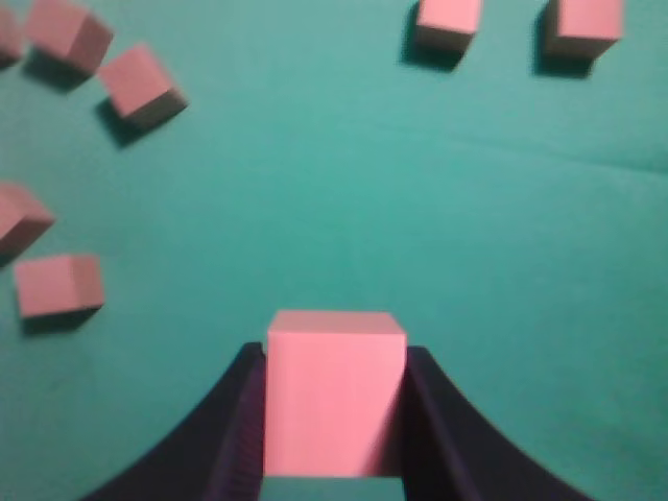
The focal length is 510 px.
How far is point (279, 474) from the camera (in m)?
0.108
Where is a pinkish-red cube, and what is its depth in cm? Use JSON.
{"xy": [147, 98], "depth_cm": 27.4}
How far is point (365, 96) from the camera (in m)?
0.295
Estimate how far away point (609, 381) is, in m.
0.283
